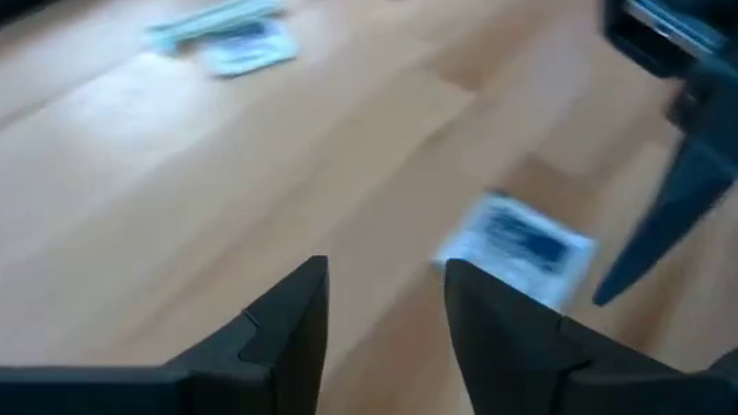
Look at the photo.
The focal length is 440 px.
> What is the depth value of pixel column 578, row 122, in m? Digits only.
0.243
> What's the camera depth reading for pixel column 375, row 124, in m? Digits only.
0.239
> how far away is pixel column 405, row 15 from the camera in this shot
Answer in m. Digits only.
0.298
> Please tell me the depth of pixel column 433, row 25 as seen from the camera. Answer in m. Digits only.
0.292
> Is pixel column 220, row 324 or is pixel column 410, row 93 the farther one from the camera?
pixel column 410, row 93
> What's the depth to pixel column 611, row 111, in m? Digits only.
0.248
